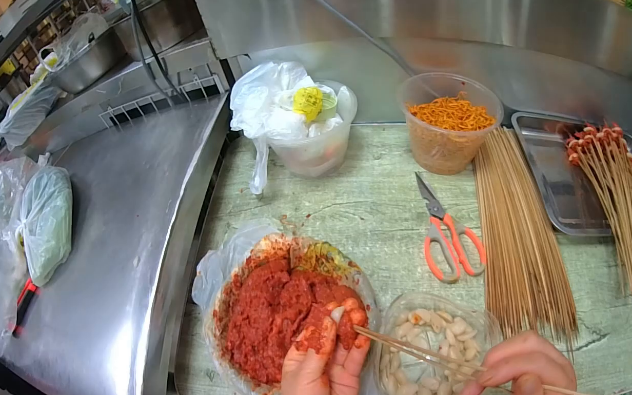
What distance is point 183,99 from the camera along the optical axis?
0.613 meters

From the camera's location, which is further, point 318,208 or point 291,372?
point 318,208

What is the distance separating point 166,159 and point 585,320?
2.404 feet

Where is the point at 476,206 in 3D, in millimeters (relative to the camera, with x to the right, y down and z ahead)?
(264, 8, 477)

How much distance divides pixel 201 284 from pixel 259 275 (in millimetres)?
105

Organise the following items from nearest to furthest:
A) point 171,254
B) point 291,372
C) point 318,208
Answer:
point 291,372 → point 171,254 → point 318,208

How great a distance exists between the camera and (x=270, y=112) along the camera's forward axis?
475 mm

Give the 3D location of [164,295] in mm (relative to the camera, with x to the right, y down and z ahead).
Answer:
(-210, 123, 382)

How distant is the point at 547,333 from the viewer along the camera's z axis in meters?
0.329

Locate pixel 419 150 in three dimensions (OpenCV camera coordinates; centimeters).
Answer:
(17.1, -8.4, 51.2)

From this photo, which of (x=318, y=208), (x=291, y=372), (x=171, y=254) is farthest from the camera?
(x=318, y=208)

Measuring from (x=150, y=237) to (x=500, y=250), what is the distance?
0.517 metres

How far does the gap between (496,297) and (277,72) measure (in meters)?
0.486

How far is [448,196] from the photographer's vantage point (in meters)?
0.494

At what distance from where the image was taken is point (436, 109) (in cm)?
49.8

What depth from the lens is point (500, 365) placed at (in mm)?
162

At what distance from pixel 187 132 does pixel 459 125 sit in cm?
45.8

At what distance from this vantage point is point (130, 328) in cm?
32.8

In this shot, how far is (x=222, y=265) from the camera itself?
443mm

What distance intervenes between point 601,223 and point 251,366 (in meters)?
0.693

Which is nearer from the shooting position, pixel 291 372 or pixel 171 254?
pixel 291 372

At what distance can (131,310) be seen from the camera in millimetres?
342
